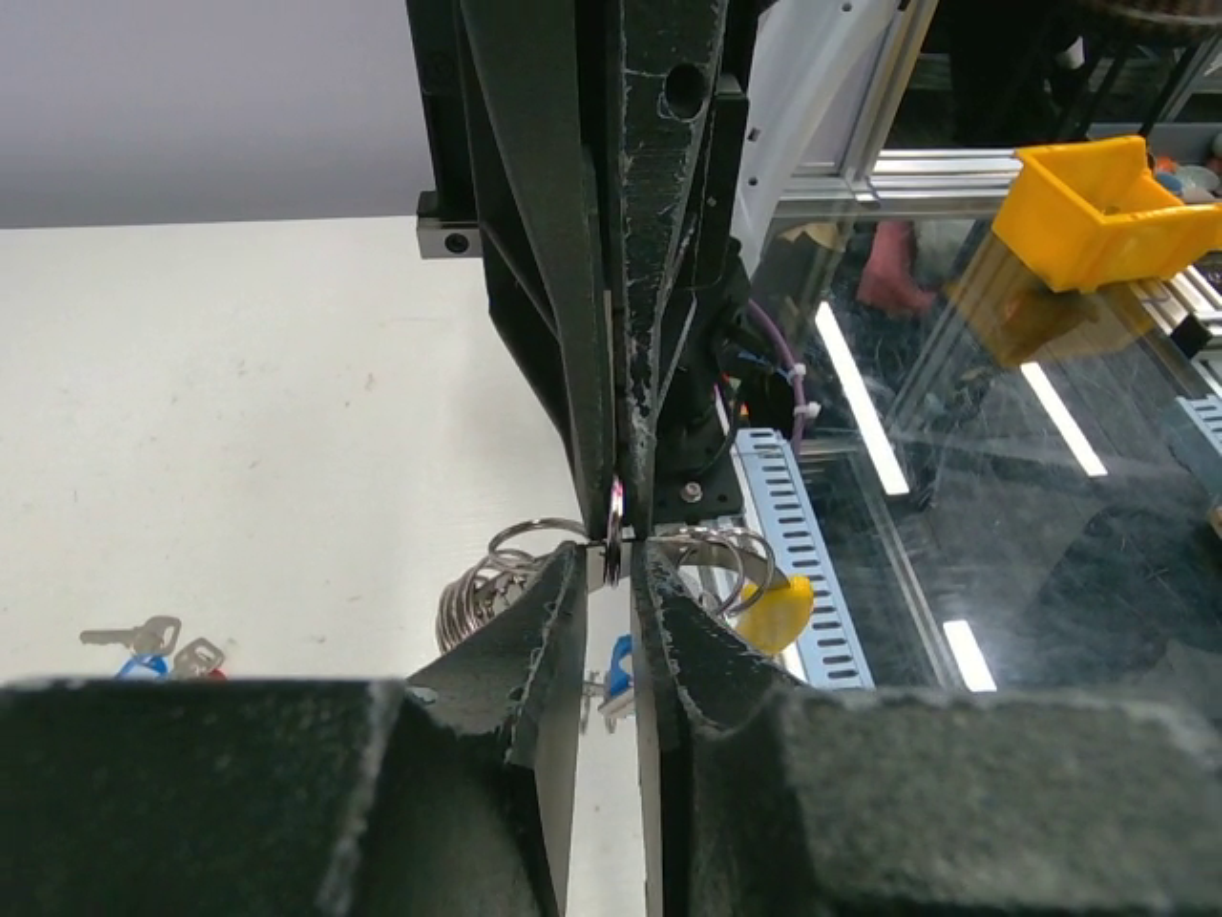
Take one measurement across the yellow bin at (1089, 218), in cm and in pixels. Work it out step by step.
True span ≈ 13.1 cm
Edge pixels: (1099, 142), (1114, 282)
Apparent span = √((1114 - 1099)² + (282 - 142)²) = 141 px
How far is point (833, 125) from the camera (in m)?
0.727
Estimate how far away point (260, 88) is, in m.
0.620
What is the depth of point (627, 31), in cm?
12.5
